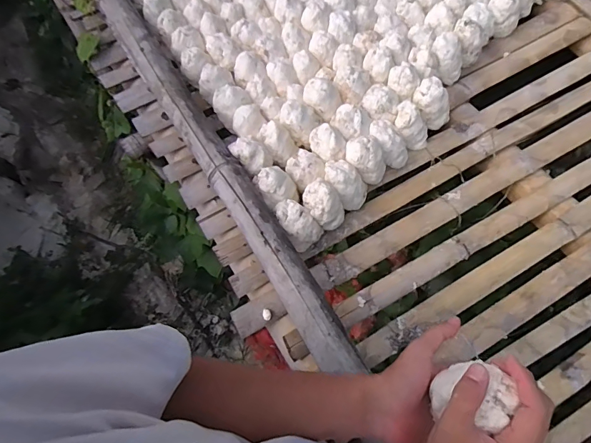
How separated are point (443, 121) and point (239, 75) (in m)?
0.414

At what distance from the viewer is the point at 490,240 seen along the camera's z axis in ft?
2.348

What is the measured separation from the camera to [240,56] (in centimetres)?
79.0

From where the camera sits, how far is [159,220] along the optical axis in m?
1.166

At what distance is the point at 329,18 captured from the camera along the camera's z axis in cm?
81.3

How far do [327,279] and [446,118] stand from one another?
1.319 ft

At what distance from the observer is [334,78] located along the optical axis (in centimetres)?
78.0

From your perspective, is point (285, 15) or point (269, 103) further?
point (285, 15)

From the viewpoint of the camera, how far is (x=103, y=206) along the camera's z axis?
4.950 feet

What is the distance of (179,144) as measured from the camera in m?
0.799

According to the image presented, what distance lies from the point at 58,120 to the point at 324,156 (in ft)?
4.445

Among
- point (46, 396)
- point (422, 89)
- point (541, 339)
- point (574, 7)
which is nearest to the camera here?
point (46, 396)

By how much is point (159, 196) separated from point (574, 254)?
968mm

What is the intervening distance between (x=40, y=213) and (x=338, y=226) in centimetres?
128.3

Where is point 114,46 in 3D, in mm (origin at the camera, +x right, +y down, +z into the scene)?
(-397, -384, 882)

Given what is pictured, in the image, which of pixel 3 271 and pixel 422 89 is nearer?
pixel 422 89

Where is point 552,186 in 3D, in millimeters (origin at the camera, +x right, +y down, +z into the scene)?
(491, -68, 761)

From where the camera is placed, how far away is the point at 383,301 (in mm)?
669

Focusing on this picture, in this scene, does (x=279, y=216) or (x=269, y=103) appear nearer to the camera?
(x=279, y=216)

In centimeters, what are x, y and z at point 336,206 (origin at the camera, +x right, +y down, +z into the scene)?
(7.0, -2.5, 67.4)

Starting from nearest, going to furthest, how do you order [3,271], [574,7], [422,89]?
1. [422,89]
2. [574,7]
3. [3,271]

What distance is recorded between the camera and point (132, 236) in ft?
4.856

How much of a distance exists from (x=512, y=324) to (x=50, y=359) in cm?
66.3
